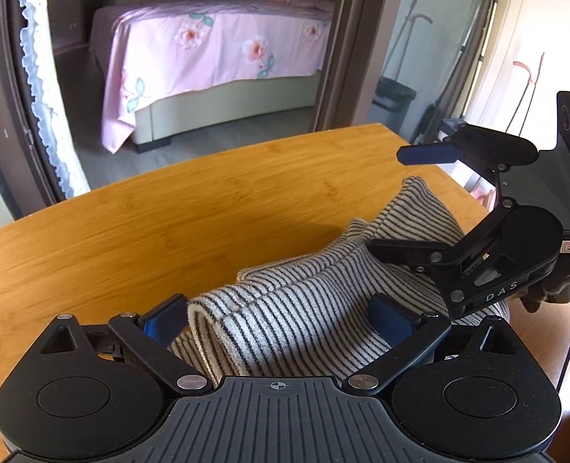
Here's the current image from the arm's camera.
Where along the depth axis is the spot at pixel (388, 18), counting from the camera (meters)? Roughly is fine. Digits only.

0.54

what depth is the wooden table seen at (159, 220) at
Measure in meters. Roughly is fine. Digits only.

0.24

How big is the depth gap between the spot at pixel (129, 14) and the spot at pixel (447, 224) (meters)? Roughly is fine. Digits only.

0.52

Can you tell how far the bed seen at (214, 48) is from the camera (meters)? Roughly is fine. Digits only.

0.91

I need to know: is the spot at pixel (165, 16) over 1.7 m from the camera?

No.

